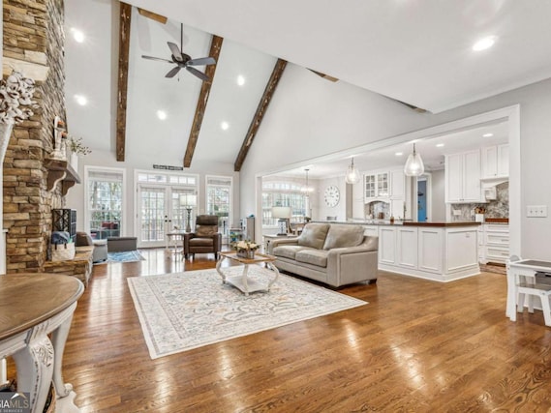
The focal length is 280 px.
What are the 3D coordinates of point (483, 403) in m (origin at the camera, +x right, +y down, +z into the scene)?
(1.21, 1.15, 1.61)

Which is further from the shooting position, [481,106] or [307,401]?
[481,106]

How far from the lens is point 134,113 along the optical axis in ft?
23.6

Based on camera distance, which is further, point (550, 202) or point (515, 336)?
point (550, 202)

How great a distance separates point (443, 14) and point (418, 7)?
0.25 meters

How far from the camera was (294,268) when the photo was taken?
4.65 m

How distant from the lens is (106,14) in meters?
5.24

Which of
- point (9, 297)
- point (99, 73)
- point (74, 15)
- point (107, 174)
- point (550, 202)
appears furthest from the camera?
point (107, 174)

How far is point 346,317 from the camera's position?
2900 mm

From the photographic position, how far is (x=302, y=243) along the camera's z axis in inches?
209

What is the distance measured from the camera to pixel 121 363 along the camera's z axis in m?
2.05

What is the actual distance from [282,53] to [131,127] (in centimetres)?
617

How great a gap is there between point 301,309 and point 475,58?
125 inches

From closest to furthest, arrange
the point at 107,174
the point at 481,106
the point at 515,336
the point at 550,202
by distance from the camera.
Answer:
the point at 515,336, the point at 550,202, the point at 481,106, the point at 107,174

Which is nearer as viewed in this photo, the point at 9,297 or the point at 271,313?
the point at 9,297

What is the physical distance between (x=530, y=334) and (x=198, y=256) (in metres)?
6.00

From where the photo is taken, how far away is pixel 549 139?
9.80 feet

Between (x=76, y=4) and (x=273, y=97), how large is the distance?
4.50 meters

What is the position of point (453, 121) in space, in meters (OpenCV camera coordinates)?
(2.48, -1.19, 3.85)

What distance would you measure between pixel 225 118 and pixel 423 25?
6396mm

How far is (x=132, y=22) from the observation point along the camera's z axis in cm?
549

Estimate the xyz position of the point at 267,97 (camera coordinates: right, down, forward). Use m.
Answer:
(-0.22, -3.04, 7.73)

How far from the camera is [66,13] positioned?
495cm
